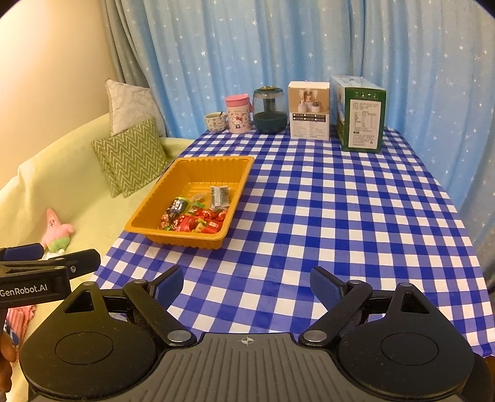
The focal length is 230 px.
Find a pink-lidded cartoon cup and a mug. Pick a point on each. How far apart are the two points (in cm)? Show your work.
Pink-lidded cartoon cup: at (239, 108), depth ≈ 79.9 cm
Mug: at (215, 120), depth ≈ 85.5 cm
Difference in the image plane ≈ 10.0 cm
Depth difference = 85.5 − 79.9 = 5.6 cm
Distance = √(difference in the image plane² + depth difference²) = √(10.0² + 5.6²) = 11.5 cm
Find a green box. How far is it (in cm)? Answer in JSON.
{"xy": [358, 101], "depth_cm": 54.2}
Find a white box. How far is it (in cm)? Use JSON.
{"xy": [308, 98], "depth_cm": 65.7}
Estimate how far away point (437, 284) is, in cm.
29.2
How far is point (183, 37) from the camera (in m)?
1.01
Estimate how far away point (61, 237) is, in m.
0.99
